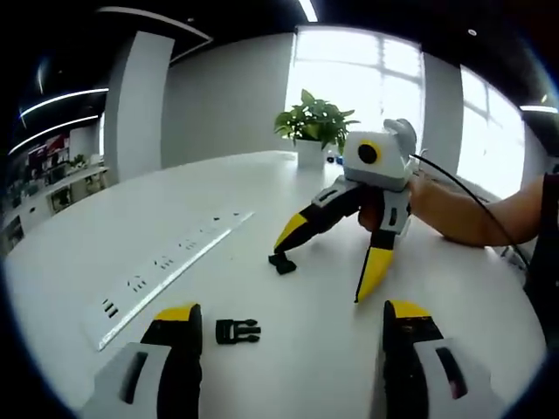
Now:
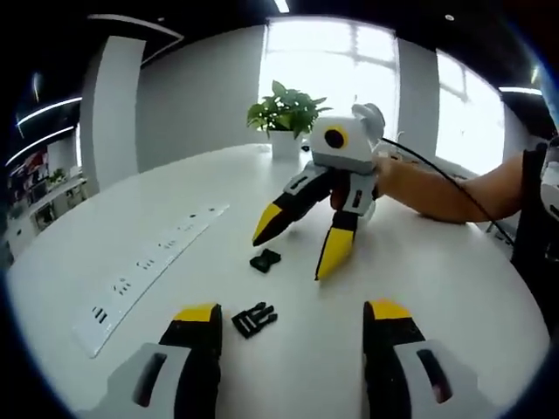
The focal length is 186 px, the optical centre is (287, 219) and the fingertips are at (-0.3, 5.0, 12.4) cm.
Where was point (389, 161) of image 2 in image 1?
[417, 178]
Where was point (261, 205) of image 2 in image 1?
[286, 215]
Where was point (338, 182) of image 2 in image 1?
[370, 198]
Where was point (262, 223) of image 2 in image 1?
[285, 233]
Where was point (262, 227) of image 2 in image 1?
[284, 236]
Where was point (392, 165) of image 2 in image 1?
[422, 183]
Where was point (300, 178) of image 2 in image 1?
[330, 191]
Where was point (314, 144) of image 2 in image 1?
[347, 158]
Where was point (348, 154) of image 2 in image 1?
[380, 170]
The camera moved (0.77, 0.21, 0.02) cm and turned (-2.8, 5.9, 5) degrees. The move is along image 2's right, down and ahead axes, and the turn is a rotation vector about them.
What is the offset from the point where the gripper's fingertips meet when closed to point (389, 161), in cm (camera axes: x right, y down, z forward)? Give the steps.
Same point in image 1: (417, 178)
Lens distortion: too large to triangulate
Estimated depth ≈ 25.8 cm
Right of the camera ≈ 16.6 cm
Down from the camera ≈ -9.6 cm
Offset = (right, down, depth) - fingertips = (16.6, -9.6, 25.8) - (-0.3, 5.0, 12.4) = (16.9, -14.6, 13.4) cm
Would closing now pinch that exact spot? no
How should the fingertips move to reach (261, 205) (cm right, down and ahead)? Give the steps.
Same point in image 1: (286, 215)
Lens distortion: small
Without the rotation = (286, 215) rotated by (2.8, -5.9, -5) degrees = (266, 207)
Parallax in x = 266 - 261 = 5 px, too small to triangulate
Estimated depth ≈ 31.3 cm
Right of the camera = (x - centre x) · depth / focal length = (261 - 287) · 31.3 / 186 = -4.4 cm
Down from the camera = (y - centre y) · depth / focal length = (205 - 219) · 31.3 / 186 = -2.4 cm
Offset = (right, down, depth) - fingertips = (-4.4, -2.4, 31.3) - (-0.3, 5.0, 12.4) = (-4.1, -7.4, 18.9) cm
Would closing now pinch that exact spot? no
